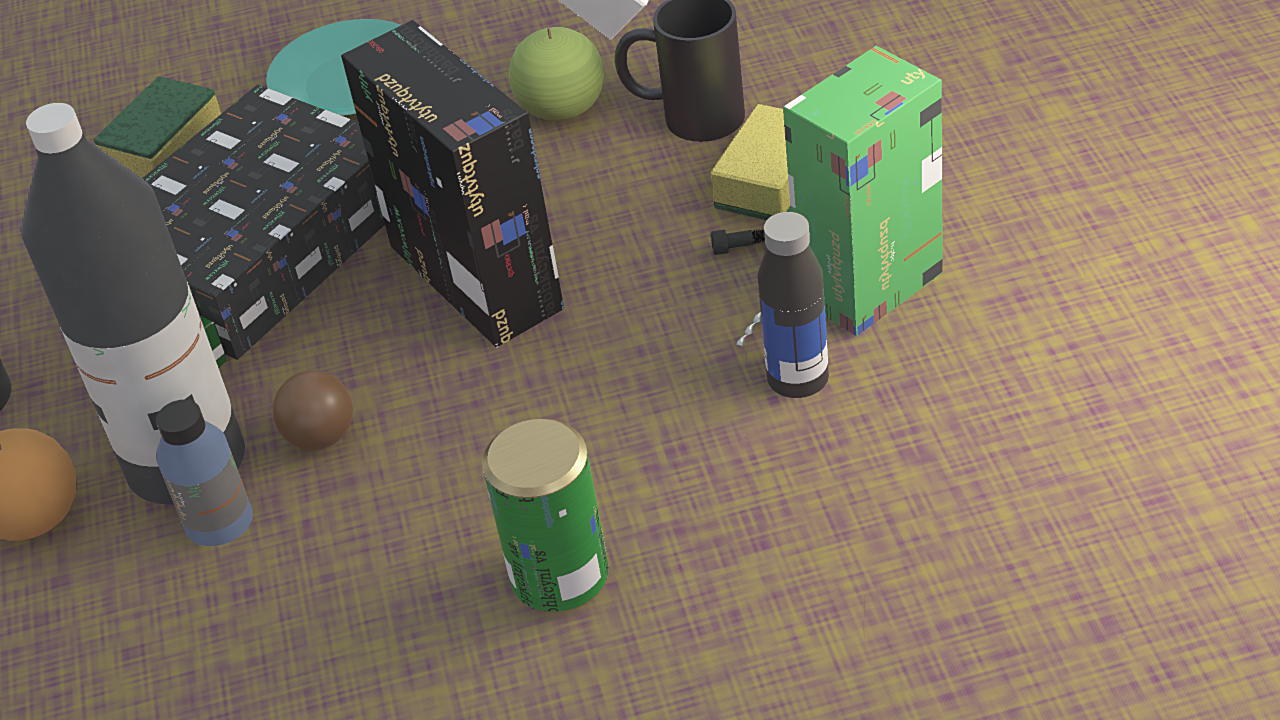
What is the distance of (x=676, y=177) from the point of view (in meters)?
1.621

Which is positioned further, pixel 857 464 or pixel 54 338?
pixel 54 338

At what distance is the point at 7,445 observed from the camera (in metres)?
1.380

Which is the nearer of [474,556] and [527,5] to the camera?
[474,556]

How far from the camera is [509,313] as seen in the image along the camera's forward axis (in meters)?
1.490

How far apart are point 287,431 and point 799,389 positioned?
0.363m

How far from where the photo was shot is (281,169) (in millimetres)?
1576

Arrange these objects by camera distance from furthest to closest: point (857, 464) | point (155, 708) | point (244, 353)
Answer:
point (244, 353) → point (857, 464) → point (155, 708)

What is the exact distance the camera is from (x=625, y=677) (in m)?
1.273

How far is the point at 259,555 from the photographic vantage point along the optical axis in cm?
138.1

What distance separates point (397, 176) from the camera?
1496 millimetres

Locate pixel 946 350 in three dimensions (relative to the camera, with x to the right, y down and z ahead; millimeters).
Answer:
(221, -7, 1449)

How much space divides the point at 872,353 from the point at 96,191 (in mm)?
555

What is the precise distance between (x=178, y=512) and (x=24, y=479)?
105 mm

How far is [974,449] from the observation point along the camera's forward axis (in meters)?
1.378

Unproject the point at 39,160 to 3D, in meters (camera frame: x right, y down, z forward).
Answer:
(-0.373, -0.124, 1.250)

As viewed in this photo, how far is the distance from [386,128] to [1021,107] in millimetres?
526
